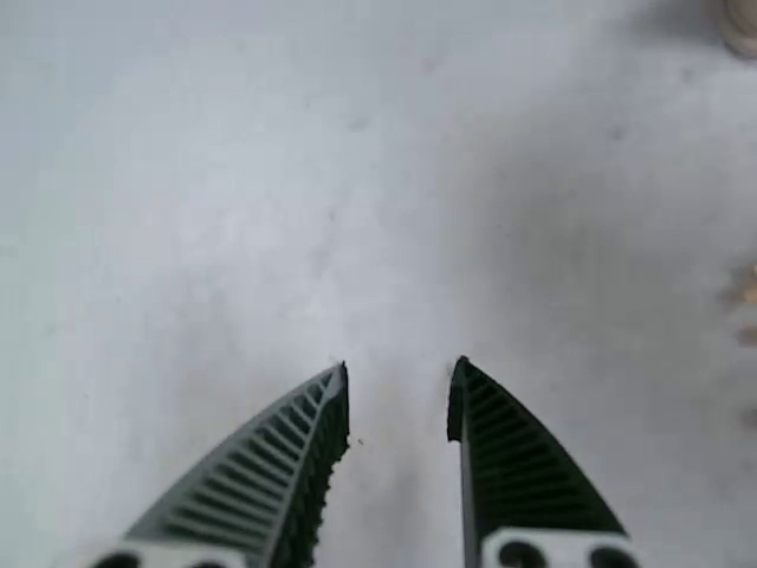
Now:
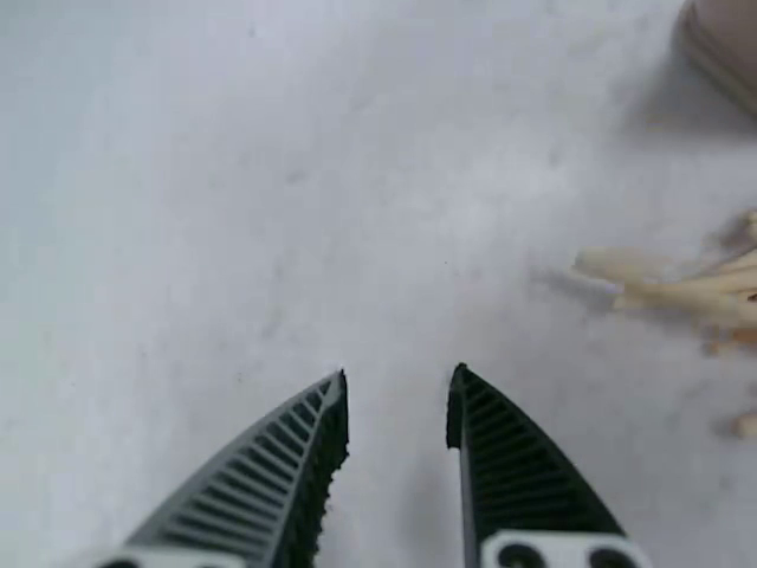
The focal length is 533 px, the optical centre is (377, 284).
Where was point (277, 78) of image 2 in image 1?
[341, 42]
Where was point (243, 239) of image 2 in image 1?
[292, 195]
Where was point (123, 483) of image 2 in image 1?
[154, 413]
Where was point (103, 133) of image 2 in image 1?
[160, 76]
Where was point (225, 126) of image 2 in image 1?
[284, 82]
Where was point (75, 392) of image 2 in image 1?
[112, 322]
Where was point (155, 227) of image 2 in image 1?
[205, 174]
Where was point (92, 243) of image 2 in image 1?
[141, 182]
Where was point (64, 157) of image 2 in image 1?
[118, 96]
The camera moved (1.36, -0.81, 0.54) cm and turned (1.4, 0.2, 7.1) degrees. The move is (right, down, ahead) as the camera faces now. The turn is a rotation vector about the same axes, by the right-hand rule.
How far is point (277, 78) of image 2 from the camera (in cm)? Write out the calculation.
In image 1: (341, 42)
Lens distortion: small
Without the rotation = (341, 42) rotated by (-1.4, -0.2, -7.1) degrees = (311, 64)
Disparity in x = 311 - 277 = 34 px
Pixels from centre = 311 - 377 = -66 px
Depth = (focal length · move right - pixels from centre · move ahead) / disparity = (533 · 1.36 - (-66) · 0.54) / 34 = (724.88 - (-35.64)) / 34 = 760.52 / 34 = 22.4 cm
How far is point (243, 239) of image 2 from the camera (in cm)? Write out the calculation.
In image 1: (292, 195)
Lens distortion: small
Without the rotation = (292, 195) rotated by (-1.4, -0.2, -7.1) degrees = (281, 220)
Disparity in x = 281 - 243 = 38 px
Pixels from centre = 281 - 377 = -96 px
Depth = (focal length · move right - pixels from centre · move ahead) / disparity = (533 · 1.36 - (-96) · 0.54) / 38 = (724.88 - (-51.84)) / 38 = 776.72 / 38 = 20.4 cm
